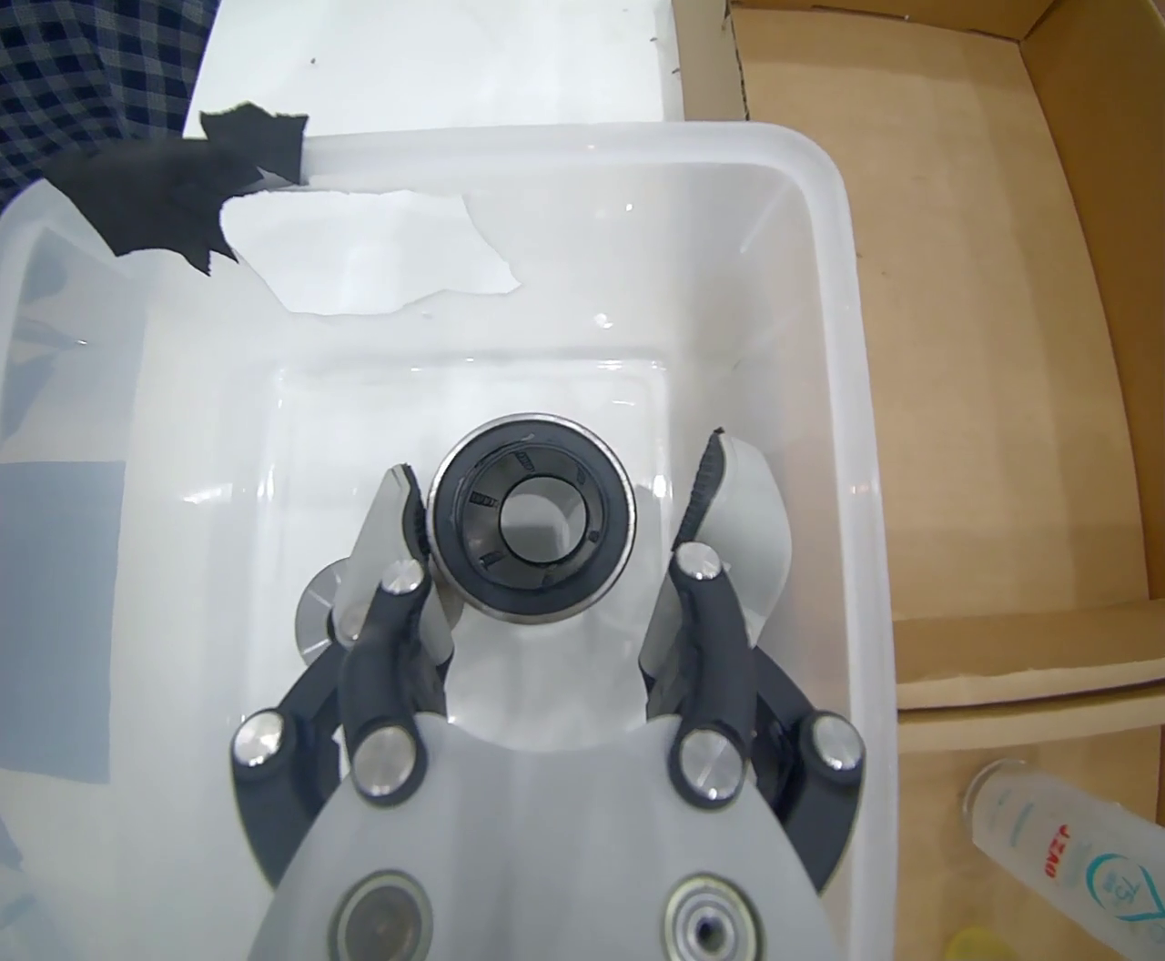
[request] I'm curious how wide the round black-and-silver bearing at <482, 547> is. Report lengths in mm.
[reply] I'd say 49 mm.
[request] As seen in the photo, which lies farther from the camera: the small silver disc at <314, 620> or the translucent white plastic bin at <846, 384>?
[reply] the small silver disc
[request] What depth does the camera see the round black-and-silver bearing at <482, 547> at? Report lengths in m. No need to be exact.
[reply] It's about 0.11 m away.
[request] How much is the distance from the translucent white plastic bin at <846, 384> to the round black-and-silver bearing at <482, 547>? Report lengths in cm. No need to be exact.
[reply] My estimate is 9 cm.
